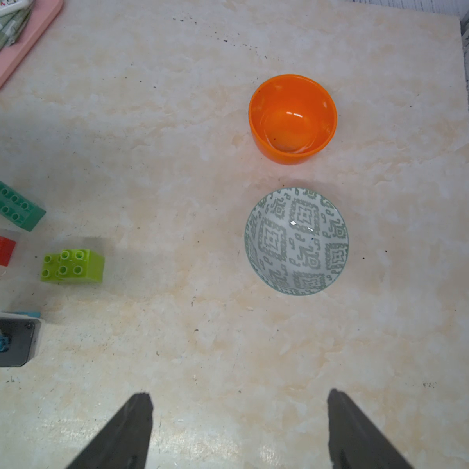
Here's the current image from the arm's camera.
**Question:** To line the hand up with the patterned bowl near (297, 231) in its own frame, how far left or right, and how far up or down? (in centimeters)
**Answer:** right 6.9 cm, down 4.6 cm

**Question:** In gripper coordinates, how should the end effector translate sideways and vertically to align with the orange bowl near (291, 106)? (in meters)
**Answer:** right 0.069 m, up 0.090 m

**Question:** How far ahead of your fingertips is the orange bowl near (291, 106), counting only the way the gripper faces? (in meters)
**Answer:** ~0.364 m

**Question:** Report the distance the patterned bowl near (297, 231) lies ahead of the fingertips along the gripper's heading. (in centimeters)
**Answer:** ~25.1 cm

